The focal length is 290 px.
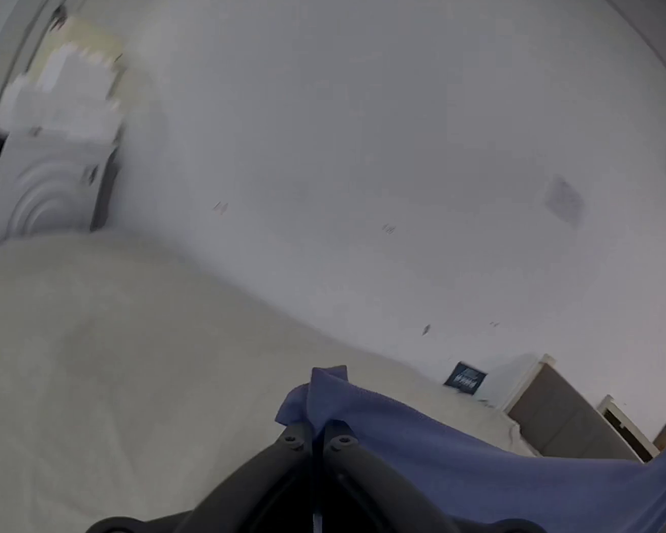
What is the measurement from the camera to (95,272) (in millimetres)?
666

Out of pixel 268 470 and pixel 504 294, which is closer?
pixel 268 470

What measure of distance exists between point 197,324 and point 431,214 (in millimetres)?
888

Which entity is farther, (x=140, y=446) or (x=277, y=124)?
(x=277, y=124)

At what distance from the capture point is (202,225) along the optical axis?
1.113 metres

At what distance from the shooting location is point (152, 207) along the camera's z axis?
1.113m

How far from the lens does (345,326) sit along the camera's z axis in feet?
3.748

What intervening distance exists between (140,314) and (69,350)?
23.4cm

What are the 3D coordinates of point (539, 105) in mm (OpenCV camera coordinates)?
(883, -713, 917)

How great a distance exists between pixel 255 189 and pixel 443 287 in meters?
0.827

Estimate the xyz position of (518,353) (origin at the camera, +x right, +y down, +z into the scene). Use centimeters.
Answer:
(86.4, 37.6, 111.6)

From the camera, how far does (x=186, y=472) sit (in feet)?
1.091

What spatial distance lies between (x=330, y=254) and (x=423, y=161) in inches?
19.87

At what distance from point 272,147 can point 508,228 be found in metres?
0.983

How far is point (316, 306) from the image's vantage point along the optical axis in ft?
3.728

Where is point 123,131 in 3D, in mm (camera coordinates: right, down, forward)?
(-987, -683, 1058)

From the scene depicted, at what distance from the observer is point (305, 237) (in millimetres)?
1096

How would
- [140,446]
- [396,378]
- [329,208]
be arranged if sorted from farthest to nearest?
[329,208] → [396,378] → [140,446]

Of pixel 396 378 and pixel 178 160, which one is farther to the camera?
pixel 178 160

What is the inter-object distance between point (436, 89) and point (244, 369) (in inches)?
46.07

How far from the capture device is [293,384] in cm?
68.5

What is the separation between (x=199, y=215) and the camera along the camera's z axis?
1108mm

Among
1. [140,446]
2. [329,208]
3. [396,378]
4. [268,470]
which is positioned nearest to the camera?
[268,470]
